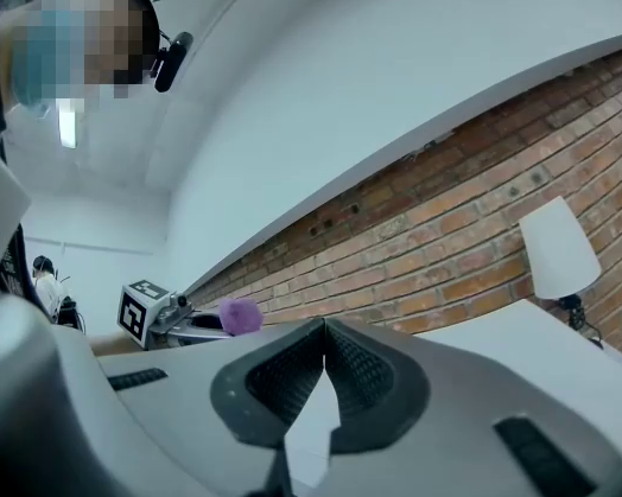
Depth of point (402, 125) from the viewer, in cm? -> 35.4 cm.
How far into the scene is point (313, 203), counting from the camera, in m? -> Roughly 0.600 m from the viewpoint.
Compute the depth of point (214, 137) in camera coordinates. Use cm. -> Approximately 126.5 cm.
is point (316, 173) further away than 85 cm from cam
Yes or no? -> No
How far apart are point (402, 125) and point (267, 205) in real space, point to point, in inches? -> 21.1 in
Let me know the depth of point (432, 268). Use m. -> Approximately 0.432 m.
